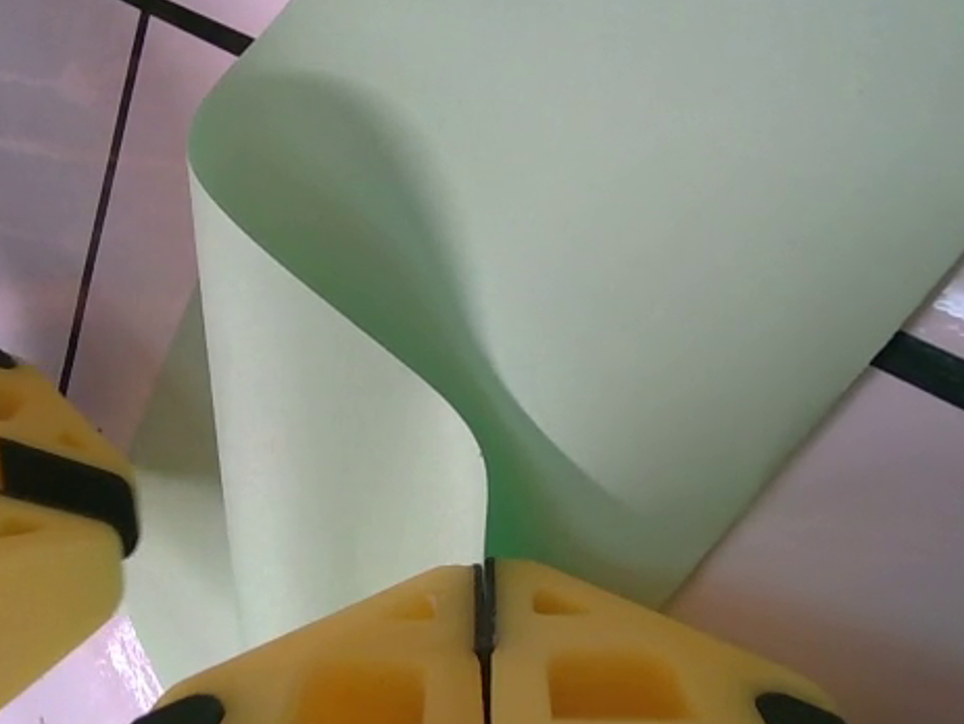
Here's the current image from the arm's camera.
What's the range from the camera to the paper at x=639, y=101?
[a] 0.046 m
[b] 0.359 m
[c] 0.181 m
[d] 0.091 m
[d]
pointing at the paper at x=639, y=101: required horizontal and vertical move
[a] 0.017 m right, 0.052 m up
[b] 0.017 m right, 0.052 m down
[a]
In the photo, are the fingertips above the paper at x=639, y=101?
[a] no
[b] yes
[a]
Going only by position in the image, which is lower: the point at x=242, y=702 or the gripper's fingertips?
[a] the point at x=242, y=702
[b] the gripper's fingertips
[a]
